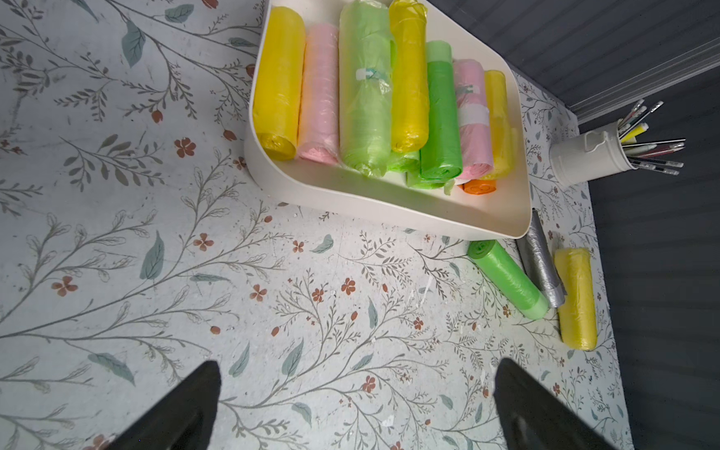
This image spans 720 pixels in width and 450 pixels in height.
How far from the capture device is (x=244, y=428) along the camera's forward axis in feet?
0.749

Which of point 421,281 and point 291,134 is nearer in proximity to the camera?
point 291,134

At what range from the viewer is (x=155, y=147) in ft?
0.741

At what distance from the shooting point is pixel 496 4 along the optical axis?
488 millimetres

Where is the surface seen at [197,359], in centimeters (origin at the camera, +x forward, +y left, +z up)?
(21.9, 12.8, -9.9)

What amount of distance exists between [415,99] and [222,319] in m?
0.257

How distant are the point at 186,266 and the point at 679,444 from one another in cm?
87.7

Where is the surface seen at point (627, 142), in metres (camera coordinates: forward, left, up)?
(0.544, -0.520, 0.150)

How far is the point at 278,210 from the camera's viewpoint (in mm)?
271

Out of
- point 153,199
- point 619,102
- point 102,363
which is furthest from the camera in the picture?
point 619,102

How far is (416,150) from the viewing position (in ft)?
0.957

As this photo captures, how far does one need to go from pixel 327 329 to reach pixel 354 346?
36 millimetres

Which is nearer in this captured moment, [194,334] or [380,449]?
[194,334]

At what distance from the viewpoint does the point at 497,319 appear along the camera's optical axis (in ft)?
1.362

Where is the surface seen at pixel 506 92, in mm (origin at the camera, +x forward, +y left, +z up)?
(372, -196, 167)

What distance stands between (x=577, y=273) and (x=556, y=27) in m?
0.434

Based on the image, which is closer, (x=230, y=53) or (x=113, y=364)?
(x=113, y=364)

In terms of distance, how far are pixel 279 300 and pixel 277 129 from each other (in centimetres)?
14.4

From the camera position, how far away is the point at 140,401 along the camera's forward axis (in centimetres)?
19.8

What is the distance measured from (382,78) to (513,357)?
0.406 meters

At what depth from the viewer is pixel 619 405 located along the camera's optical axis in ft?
1.853

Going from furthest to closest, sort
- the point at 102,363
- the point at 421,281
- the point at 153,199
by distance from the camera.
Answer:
the point at 421,281 > the point at 153,199 > the point at 102,363

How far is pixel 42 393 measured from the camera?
17.4 cm
